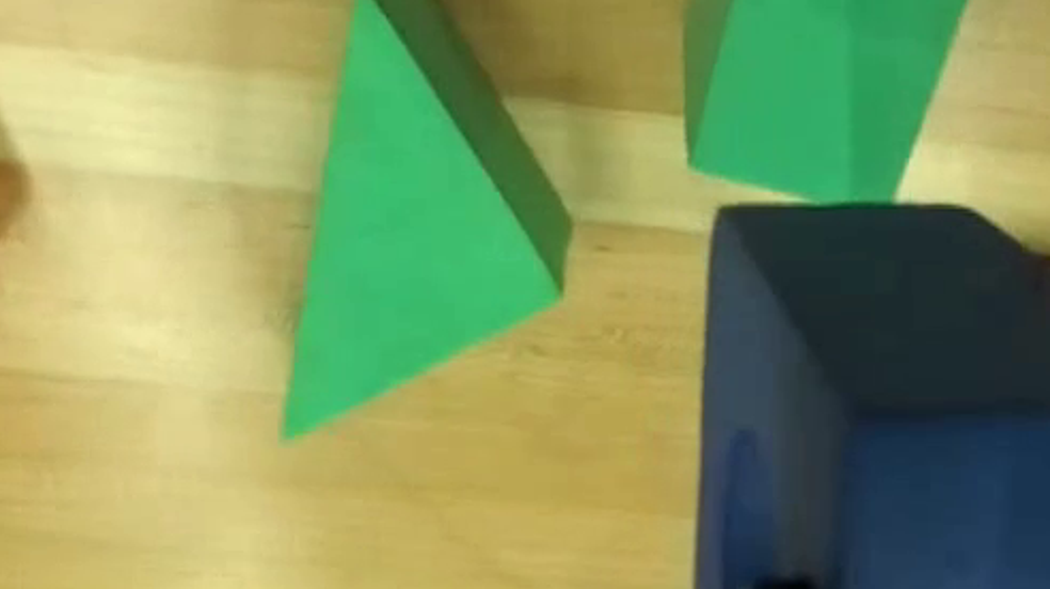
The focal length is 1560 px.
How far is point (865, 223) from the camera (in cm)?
20.3
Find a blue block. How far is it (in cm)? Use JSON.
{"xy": [955, 438], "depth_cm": 14.5}
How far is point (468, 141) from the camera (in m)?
0.299
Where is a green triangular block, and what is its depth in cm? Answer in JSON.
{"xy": [442, 225], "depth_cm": 30.8}
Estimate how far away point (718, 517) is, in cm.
20.8
